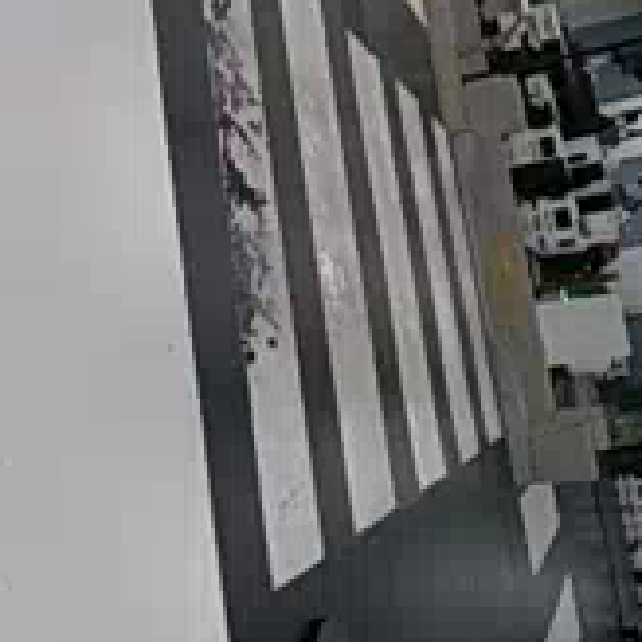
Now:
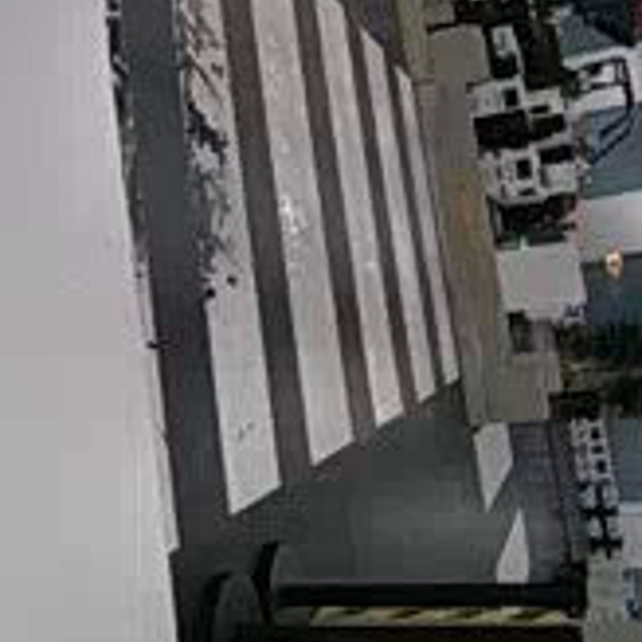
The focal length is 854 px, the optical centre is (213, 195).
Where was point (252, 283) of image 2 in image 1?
[292, 345]
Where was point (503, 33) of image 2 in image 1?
[537, 81]
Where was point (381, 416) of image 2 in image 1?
[424, 480]
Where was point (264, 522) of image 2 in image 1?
[307, 597]
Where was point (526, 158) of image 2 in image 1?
[564, 208]
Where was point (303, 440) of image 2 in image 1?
[346, 509]
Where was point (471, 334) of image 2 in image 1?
[514, 391]
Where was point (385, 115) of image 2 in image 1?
[422, 169]
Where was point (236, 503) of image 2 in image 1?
[279, 578]
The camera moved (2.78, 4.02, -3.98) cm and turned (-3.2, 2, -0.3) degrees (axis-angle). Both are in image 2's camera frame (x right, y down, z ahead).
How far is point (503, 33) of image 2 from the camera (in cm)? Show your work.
Match in image 1: (537, 81)
Lens distortion: small
With the camera's turn undone = (537, 81) rotated by (3.2, -2, 0.3) degrees = (507, 35)
Shift in x = 507 - 503 = 4 px, too small to triangulate
Depth ≈ 879.3 cm
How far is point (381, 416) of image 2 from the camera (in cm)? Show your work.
Match in image 1: (424, 480)
Lens distortion: small
With the camera's turn undone = (424, 480) rotated by (3.2, -2, 0.3) degrees = (388, 427)
Shift in y = 427 - 416 = 11 px
Pixels from centre = 427 - 195 = 232 px
Depth = (focal length * move down - pixels from centre * move ahead) / shift = (854 * 4.02 - 232 * (-3.98)) / 11 = (3433.08 - (-923.36)) / 11 = 4356.44 / 11 = 396.0 cm
